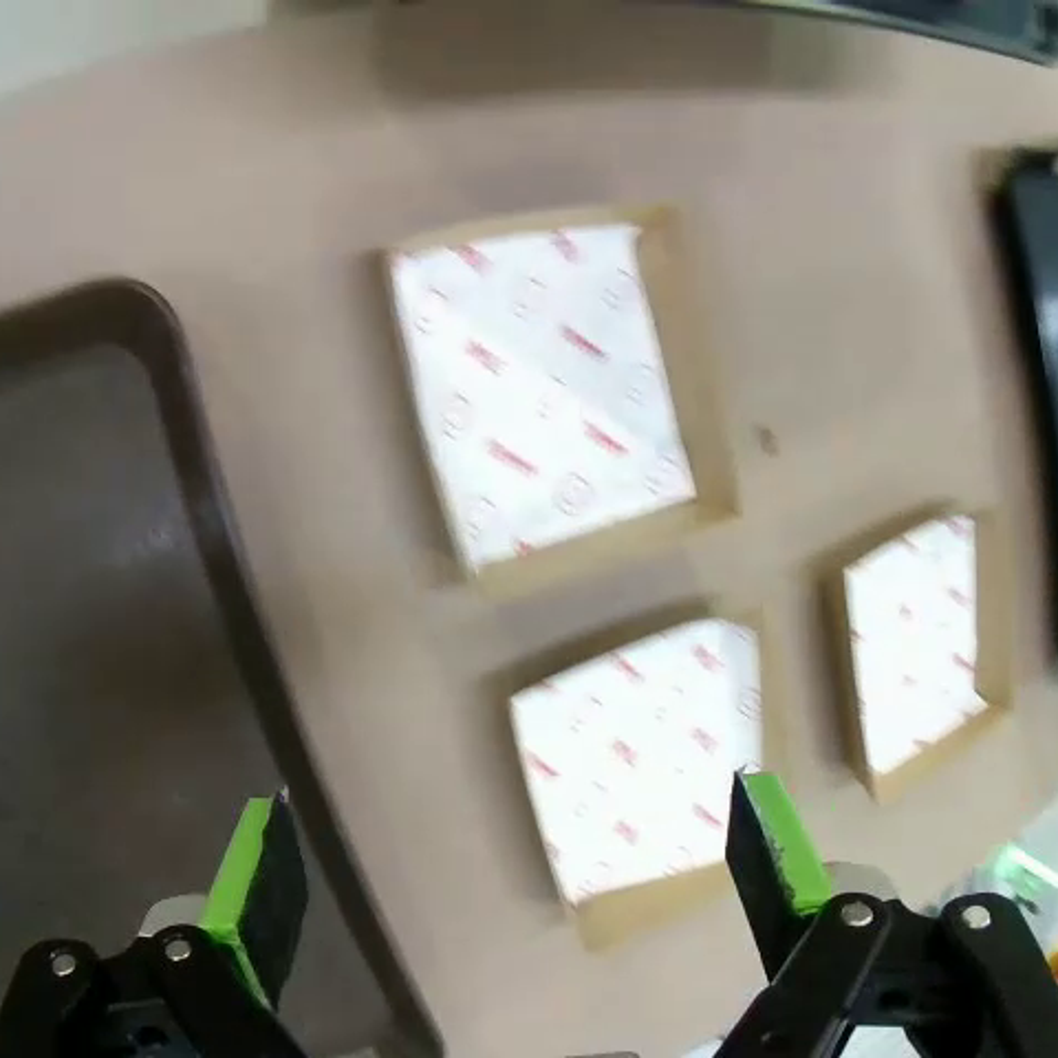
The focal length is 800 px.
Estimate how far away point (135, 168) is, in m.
0.277
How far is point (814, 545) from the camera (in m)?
0.415
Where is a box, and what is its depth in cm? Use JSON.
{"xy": [552, 331], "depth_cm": 33.9}
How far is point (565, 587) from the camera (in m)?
0.364
